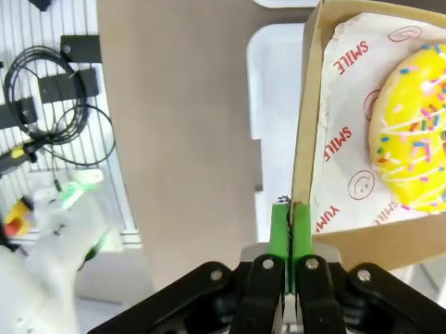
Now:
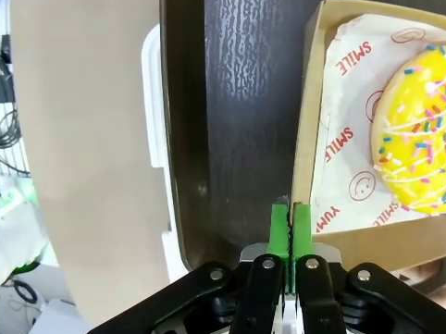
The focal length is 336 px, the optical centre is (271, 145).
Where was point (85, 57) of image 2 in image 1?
[184, 53]
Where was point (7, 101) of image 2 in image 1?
[65, 99]
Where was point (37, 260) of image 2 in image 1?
[94, 249]
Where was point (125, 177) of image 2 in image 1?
[219, 151]
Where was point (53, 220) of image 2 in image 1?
[140, 200]
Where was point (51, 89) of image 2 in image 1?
[147, 81]
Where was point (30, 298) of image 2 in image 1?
hidden
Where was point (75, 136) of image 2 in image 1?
[172, 120]
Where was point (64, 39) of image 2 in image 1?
[161, 37]
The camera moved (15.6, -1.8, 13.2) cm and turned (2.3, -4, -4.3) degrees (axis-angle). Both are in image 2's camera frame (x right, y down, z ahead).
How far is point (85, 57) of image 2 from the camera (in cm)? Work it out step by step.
In image 1: (184, 53)
Lens distortion: too large to triangulate
Depth: about 38.8 cm
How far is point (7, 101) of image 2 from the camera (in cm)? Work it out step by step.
In image 1: (65, 99)
Lens distortion: too large to triangulate
Depth: about 53.6 cm
